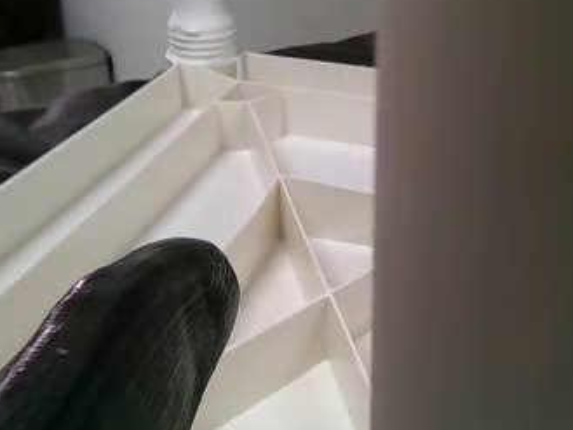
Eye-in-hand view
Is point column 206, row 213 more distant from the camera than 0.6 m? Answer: No
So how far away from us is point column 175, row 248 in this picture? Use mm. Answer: ~96 mm
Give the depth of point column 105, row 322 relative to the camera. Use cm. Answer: ~7.5 cm
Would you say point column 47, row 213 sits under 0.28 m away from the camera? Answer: No
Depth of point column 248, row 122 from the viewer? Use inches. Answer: ~18.4 in
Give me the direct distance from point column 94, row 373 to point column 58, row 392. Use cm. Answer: ~0.4 cm
